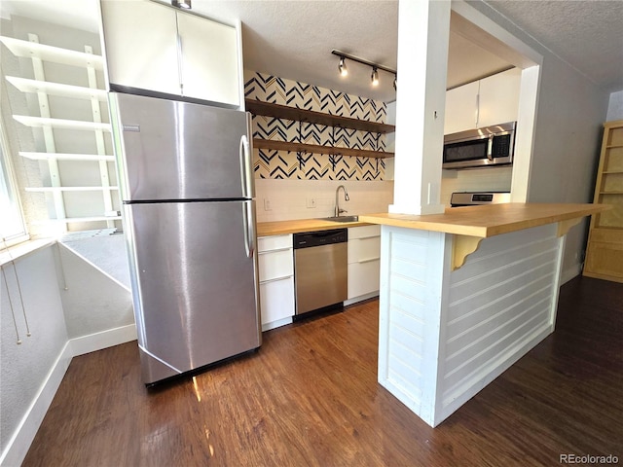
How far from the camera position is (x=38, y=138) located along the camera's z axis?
5.68ft

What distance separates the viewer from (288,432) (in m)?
1.28

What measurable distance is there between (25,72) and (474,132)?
3.52 m

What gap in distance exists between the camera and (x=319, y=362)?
1.80 m

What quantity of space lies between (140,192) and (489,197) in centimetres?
298

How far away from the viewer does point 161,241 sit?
1.49m

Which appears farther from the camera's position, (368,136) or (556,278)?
(368,136)

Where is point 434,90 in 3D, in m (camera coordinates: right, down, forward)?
(0.63, -0.73, 1.32)

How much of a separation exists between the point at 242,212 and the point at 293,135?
141 centimetres

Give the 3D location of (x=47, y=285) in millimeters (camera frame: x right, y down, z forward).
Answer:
(-1665, 328, 1631)

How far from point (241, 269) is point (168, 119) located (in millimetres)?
994

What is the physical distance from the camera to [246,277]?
1.79 m

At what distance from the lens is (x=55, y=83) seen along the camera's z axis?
1.71m

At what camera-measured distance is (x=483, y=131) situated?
2447mm

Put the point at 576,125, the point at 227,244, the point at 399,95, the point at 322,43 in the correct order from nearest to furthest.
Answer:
the point at 399,95, the point at 227,244, the point at 322,43, the point at 576,125

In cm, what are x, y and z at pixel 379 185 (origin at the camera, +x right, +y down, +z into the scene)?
(90, -64, 345)

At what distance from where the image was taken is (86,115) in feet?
6.09

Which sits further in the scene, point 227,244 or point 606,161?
point 606,161

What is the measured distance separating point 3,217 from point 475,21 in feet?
9.91

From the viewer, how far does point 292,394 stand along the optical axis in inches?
59.8

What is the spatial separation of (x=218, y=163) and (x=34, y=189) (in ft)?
3.96

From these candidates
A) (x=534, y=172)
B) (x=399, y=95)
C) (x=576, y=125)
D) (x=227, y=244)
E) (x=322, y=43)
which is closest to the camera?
(x=399, y=95)

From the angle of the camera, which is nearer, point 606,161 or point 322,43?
point 322,43
